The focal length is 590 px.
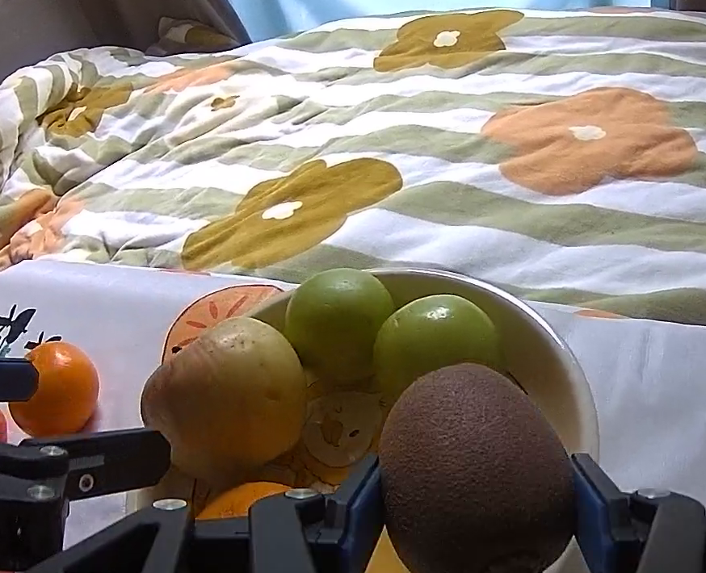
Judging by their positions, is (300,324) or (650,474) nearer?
(650,474)

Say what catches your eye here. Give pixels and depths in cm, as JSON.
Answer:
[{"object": "brown kiwi", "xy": [476, 478], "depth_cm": 11.2}]

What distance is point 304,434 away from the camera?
0.904 ft

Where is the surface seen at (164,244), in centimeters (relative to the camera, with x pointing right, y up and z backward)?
(-27.8, 6.2, -85.1)

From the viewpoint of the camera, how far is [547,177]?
687 mm

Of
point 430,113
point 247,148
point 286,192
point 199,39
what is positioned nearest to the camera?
point 286,192

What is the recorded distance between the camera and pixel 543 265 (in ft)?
1.93

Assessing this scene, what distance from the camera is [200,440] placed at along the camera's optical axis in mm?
223

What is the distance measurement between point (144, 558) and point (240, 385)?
14.3cm

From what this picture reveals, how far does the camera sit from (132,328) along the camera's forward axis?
0.39 m

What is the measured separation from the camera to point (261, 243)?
0.74m

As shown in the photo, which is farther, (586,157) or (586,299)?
(586,157)

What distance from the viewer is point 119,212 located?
3.246 ft

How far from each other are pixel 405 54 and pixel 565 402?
1.01 meters

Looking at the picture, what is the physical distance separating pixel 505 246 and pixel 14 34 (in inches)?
61.15

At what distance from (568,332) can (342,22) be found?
1.18 meters

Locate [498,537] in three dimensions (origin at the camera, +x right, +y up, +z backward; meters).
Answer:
(0.027, -0.048, -0.106)

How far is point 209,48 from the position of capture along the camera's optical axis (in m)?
1.68
